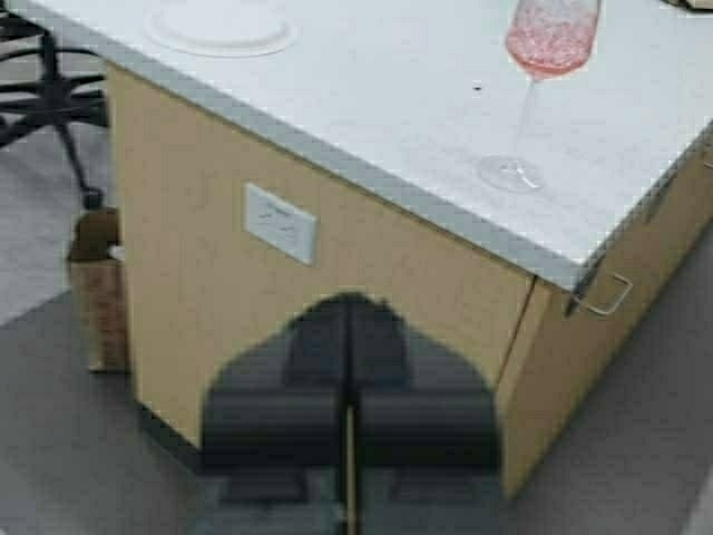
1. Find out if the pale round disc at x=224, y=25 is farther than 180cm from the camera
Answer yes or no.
No.
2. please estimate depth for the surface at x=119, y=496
Around 137.3cm.
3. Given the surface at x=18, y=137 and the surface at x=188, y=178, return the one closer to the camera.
The surface at x=188, y=178.
